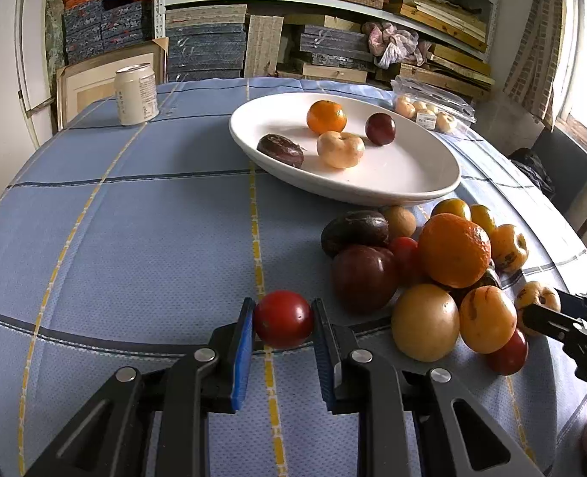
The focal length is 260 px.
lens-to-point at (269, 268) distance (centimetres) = 16.4
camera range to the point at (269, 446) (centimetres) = 9.2
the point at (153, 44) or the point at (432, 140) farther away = point at (153, 44)
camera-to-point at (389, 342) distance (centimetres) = 13.6
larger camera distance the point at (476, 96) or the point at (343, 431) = point at (476, 96)
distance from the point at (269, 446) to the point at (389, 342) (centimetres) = 8.7
